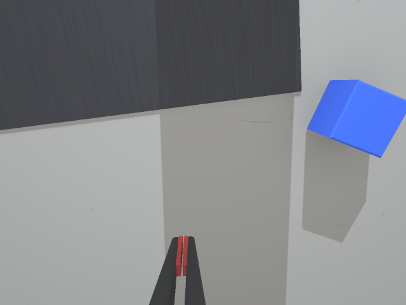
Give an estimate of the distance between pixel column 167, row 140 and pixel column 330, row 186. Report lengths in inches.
From pixel column 167, row 140 to pixel column 330, row 186 it is 4.8 inches.
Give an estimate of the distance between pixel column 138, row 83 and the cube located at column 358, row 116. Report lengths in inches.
From pixel column 138, row 83 to the cube located at column 358, row 116 it is 5.1 inches.
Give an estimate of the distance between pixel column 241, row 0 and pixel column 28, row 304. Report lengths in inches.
From pixel column 241, row 0 to pixel column 28, row 304 it is 10.8 inches.
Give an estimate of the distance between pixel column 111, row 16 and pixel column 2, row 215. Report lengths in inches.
From pixel column 111, row 16 to pixel column 2, row 215 it is 6.3 inches.
